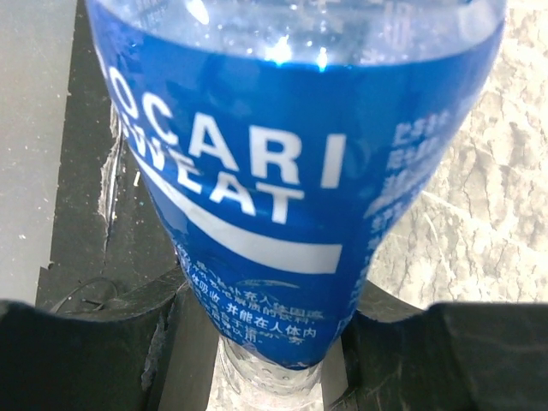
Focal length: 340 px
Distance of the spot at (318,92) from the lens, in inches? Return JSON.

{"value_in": 1.6}

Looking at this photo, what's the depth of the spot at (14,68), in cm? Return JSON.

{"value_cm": 28.1}

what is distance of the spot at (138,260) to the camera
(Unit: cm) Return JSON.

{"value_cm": 26.5}

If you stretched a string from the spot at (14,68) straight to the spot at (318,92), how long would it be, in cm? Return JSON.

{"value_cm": 34.7}

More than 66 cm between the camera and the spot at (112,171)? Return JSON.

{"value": false}

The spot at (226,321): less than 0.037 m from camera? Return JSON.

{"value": false}

